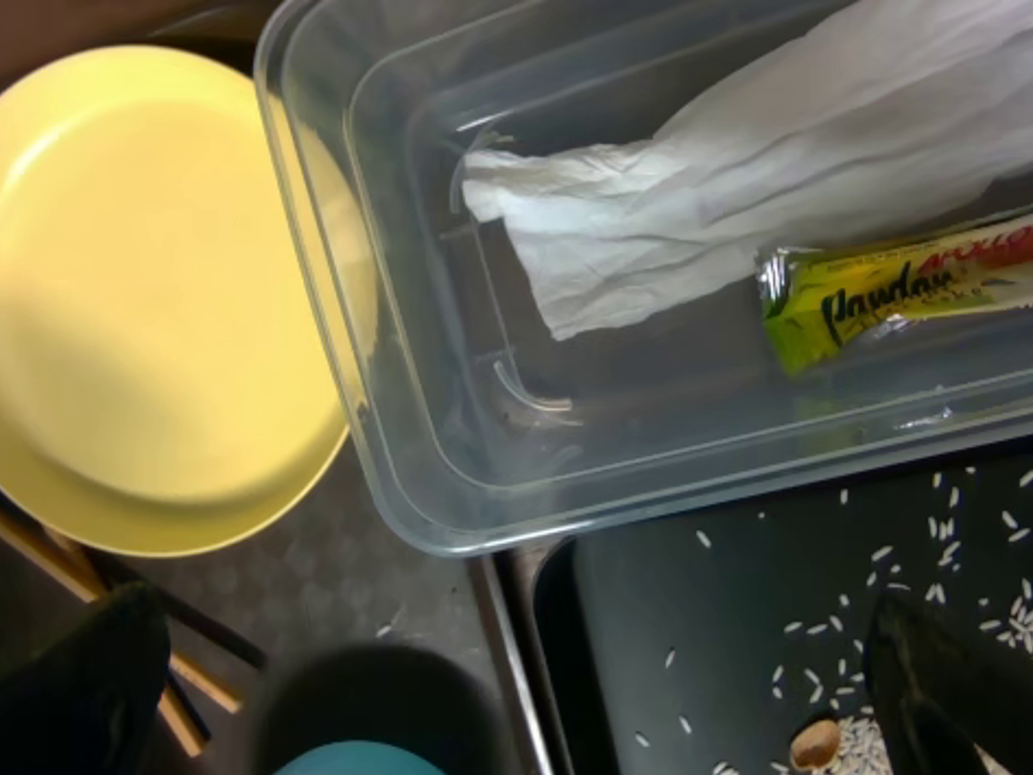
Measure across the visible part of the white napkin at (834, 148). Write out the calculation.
Physical size: about 6.4 cm
Edge pixels: (794, 43), (869, 239)
Size in the image = sqrt((869 - 794)^2 + (239 - 43)^2) = 210 px
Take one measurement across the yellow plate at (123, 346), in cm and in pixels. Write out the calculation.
Physical size: about 18.4 cm
Edge pixels: (46, 68), (181, 552)
Size in the image = sqrt((181 - 46)^2 + (552 - 68)^2) = 502 px
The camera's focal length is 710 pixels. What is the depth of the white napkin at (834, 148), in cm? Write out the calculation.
Depth = focal length * physical size / size in the image = 710 * 6.4 / 210 = 21.6 cm
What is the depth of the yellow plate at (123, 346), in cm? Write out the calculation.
Depth = focal length * physical size / size in the image = 710 * 18.4 / 502 = 26.0 cm
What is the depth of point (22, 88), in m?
0.255
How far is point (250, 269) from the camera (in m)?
0.268
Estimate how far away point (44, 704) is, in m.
0.072
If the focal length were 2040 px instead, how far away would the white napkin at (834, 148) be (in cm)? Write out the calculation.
Depth = focal length * physical size / size in the image = 2040 * 6.4 / 210 = 62.2 cm
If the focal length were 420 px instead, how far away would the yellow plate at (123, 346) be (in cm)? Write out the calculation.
Depth = focal length * physical size / size in the image = 420 * 18.4 / 502 = 15.4 cm
